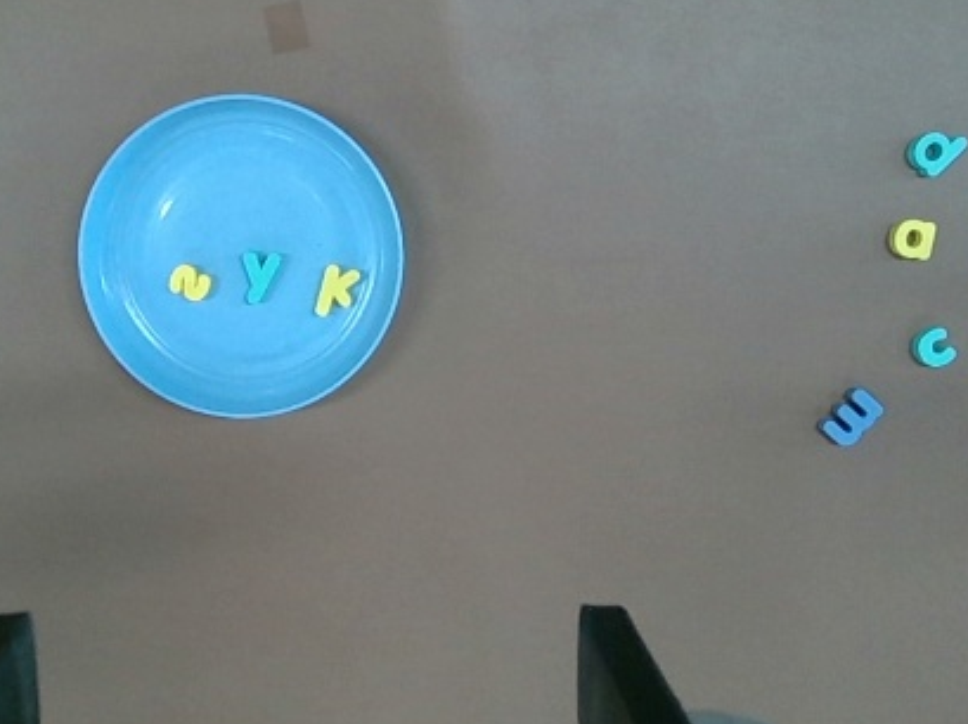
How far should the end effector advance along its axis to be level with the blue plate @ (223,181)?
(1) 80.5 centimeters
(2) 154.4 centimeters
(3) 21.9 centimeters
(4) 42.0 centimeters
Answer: 4
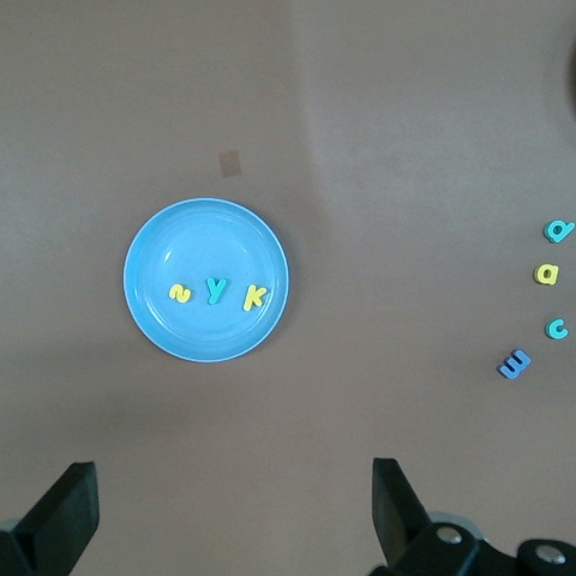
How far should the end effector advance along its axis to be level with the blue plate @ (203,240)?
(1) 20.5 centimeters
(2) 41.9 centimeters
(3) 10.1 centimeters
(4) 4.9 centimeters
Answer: 2
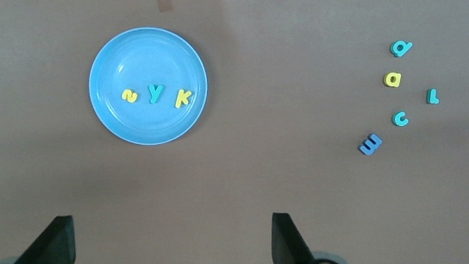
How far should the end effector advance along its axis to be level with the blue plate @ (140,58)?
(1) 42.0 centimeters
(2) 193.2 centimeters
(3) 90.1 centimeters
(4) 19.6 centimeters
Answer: 1
